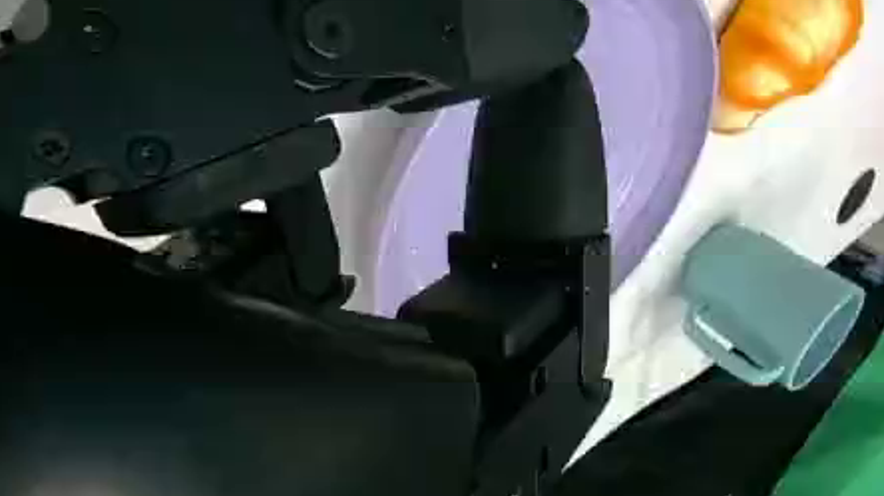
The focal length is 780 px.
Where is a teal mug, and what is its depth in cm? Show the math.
Position in the image: (771, 315)
Opposite edges: (685, 269), (835, 352)
Span in the image = √((835 - 685)² + (352 - 269)²) = 171 px
Physical span ≈ 10.6 cm
Distance from the camera = focal length · physical span / span in the image = 780 · 10.6 / 171 = 48.4 cm
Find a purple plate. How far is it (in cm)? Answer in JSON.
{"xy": [646, 52], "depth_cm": 35.0}
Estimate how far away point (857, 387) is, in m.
1.014
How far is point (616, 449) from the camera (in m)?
0.952
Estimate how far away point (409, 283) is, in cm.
32.4
